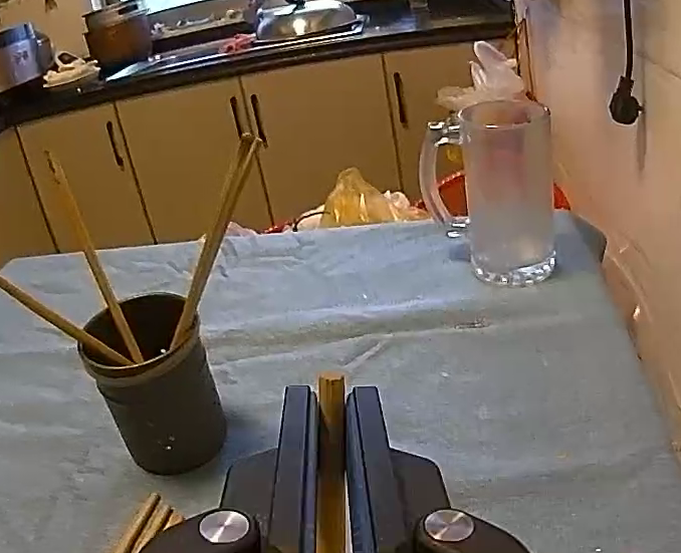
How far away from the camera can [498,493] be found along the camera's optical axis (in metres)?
0.347

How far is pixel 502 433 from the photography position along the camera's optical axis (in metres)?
0.391

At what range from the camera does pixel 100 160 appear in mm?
1656

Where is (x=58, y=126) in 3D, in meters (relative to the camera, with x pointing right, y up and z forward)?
(-0.812, 0.425, 1.612)

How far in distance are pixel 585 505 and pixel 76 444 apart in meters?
0.363

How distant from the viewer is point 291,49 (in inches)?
57.63

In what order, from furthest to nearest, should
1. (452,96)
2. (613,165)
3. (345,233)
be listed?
1. (452,96)
2. (613,165)
3. (345,233)

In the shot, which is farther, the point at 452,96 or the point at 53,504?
the point at 452,96

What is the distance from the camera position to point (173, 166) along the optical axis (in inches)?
65.07

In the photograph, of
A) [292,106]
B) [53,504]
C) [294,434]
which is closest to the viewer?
[294,434]

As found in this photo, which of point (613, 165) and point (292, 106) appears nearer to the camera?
point (613, 165)

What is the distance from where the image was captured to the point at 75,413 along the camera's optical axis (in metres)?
0.469

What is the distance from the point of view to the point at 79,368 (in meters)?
0.523

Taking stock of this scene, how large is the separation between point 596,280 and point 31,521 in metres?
0.499

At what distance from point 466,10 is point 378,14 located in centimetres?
30.8

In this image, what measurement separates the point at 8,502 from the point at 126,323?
0.167 m

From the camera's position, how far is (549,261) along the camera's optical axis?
548 millimetres

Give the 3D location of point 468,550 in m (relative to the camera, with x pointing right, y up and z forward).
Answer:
(0.016, -0.033, 0.069)

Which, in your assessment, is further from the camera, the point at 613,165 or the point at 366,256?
the point at 613,165

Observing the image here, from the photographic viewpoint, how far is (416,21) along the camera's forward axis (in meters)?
1.536

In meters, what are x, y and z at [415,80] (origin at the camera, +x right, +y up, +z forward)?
(0.189, 0.485, 1.476)

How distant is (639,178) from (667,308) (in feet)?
0.552

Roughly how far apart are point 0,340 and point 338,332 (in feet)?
1.198
